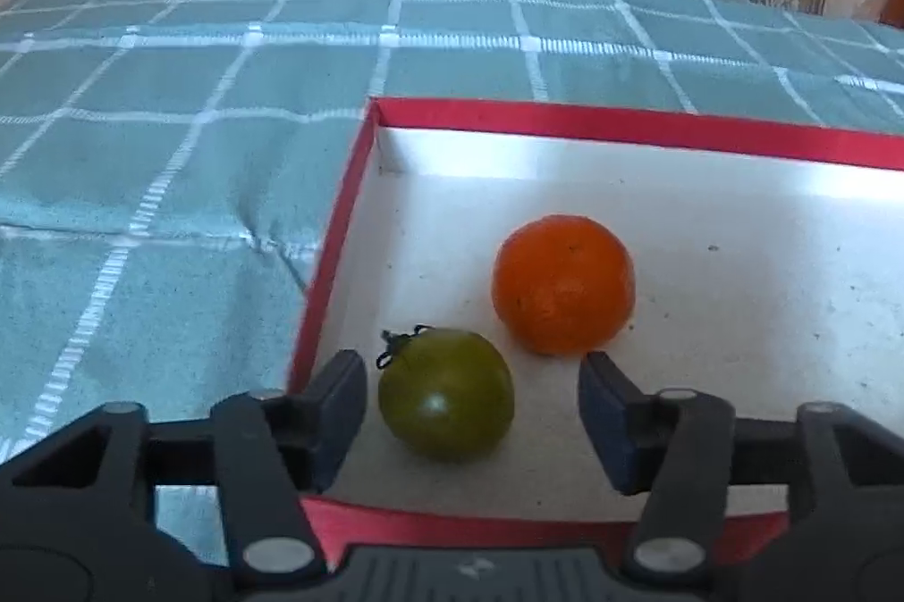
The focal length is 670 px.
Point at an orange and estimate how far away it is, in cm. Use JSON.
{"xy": [561, 283], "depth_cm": 18.7}
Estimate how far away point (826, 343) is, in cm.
21.5
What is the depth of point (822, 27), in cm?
55.3
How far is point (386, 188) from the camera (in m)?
0.275
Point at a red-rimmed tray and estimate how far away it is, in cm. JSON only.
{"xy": [681, 125], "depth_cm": 28.2}
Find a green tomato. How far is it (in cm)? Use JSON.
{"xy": [446, 391], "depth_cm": 15.4}
